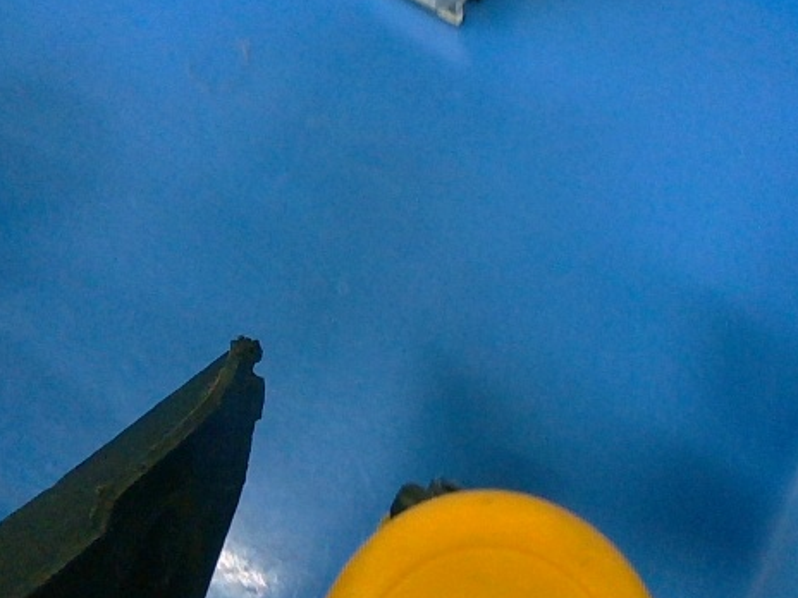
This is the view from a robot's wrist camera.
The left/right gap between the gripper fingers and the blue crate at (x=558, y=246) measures 0.4 inches to the right.
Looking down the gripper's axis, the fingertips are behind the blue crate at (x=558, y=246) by 2.4 inches.
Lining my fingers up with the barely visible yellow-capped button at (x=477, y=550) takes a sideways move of 0.3 inches to the left.
